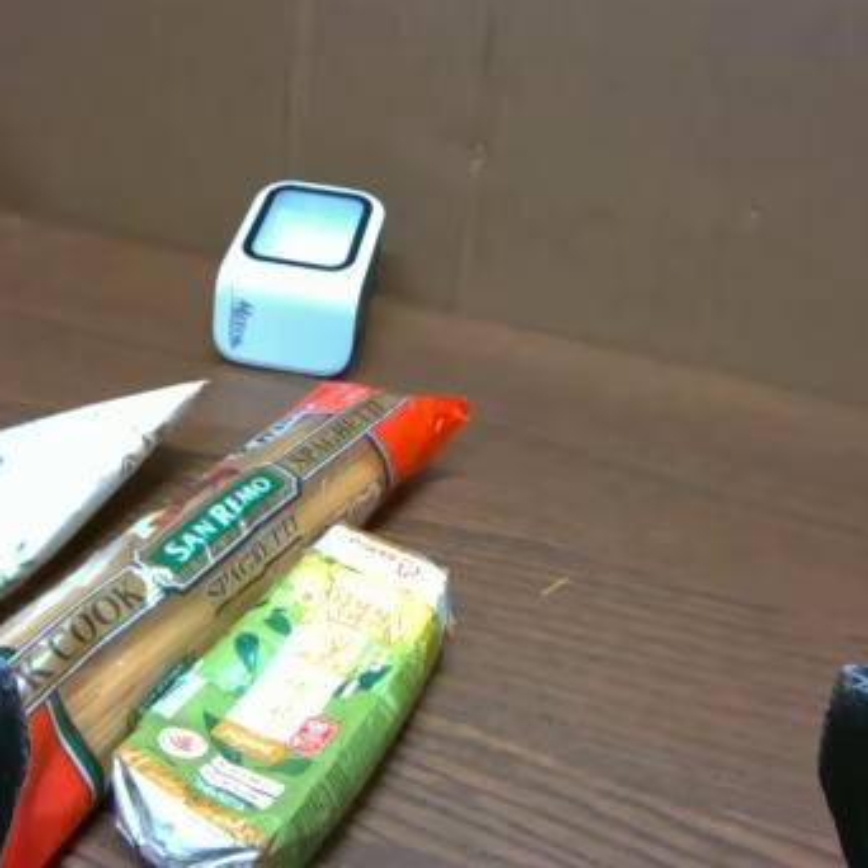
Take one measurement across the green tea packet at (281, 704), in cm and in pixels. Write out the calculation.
Physical size ≈ 6.7 cm
Edge pixels: (208, 651), (372, 771)
Size in the image = √((372 - 208)² + (771 - 651)²) = 203 px
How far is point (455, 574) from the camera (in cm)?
37.3
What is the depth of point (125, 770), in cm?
23.2
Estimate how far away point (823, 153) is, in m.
0.517
